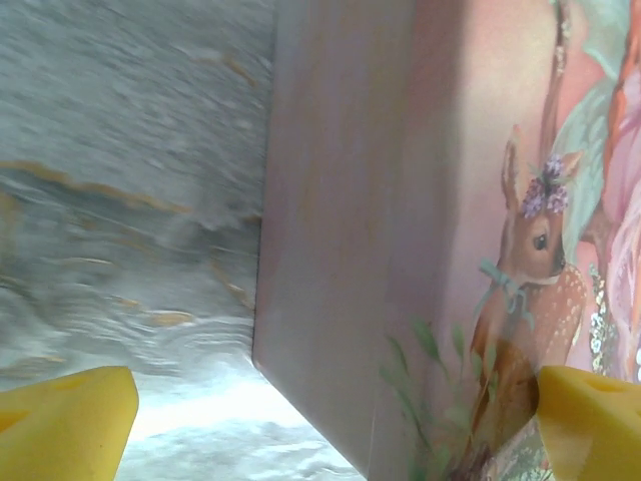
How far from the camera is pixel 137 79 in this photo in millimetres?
114

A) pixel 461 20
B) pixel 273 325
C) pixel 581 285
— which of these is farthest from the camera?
pixel 273 325

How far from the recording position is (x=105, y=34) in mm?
108

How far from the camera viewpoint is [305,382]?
0.350 ft

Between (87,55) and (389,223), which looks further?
(87,55)

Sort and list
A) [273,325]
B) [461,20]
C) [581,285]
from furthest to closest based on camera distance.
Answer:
[273,325]
[581,285]
[461,20]

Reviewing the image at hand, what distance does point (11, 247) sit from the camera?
0.103m

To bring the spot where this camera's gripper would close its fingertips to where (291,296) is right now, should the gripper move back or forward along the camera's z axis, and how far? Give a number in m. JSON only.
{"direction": "forward", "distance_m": 0.022}

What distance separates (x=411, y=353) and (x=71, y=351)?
99 mm

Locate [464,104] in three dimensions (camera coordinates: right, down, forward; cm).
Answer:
(2.3, -2.3, 6.6)

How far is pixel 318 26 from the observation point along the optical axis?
107mm

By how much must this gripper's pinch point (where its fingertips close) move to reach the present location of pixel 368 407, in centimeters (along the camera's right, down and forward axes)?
(0.8, 0.0, -1.0)

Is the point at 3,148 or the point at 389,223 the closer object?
the point at 389,223

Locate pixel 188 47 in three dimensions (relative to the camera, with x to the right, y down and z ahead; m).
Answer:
(-0.042, -0.059, 0.120)

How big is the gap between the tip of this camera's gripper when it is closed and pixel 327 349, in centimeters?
0.9

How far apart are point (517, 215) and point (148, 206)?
101 millimetres

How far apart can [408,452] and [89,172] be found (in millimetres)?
108

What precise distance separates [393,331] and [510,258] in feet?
0.089

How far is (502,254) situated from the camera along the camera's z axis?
0.247 feet

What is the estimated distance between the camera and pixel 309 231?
0.107m

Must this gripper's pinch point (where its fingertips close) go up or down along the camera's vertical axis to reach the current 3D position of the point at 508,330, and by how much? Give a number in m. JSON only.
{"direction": "up", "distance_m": 0.017}

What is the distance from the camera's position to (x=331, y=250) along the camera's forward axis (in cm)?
9.7

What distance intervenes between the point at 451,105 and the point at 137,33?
96mm

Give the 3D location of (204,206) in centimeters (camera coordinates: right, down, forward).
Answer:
(-3.9, -1.1, 12.9)

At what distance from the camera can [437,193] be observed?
0.225ft

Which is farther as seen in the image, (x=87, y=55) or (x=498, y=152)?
(x=87, y=55)
